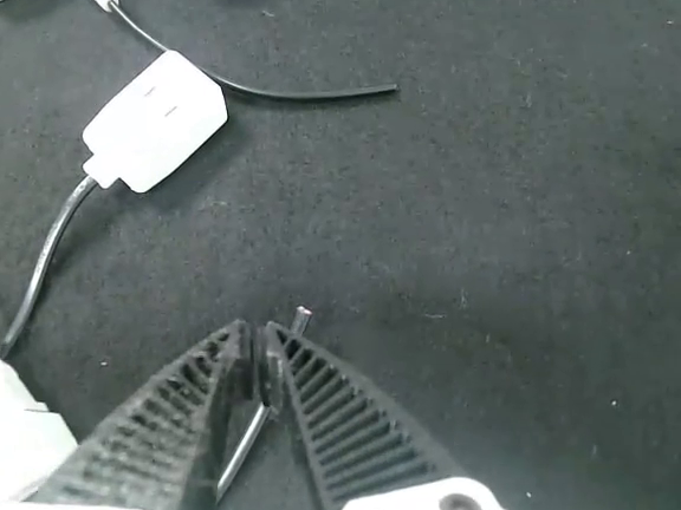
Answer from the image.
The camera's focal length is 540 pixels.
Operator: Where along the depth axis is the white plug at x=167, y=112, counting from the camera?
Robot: 19.6 centimeters
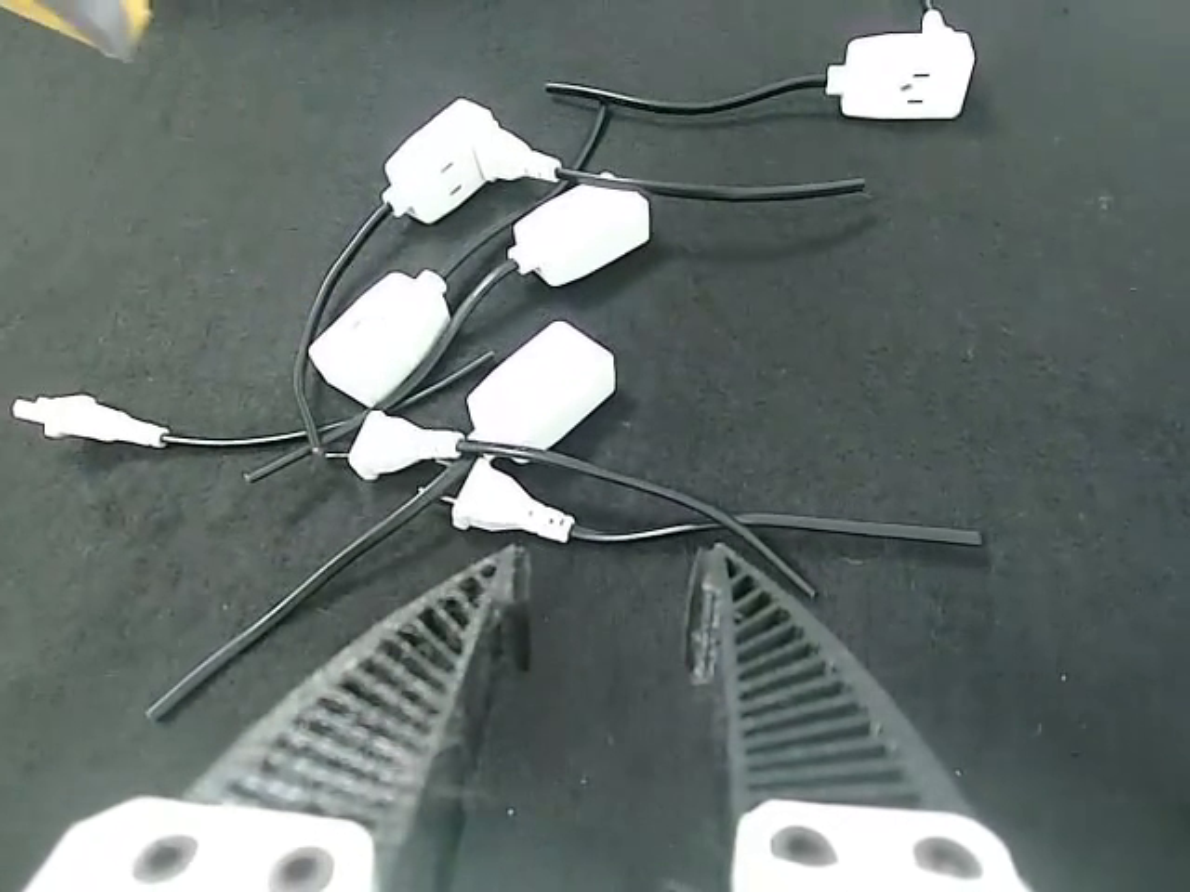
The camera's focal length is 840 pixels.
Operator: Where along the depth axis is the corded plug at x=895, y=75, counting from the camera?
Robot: 34.9 centimeters
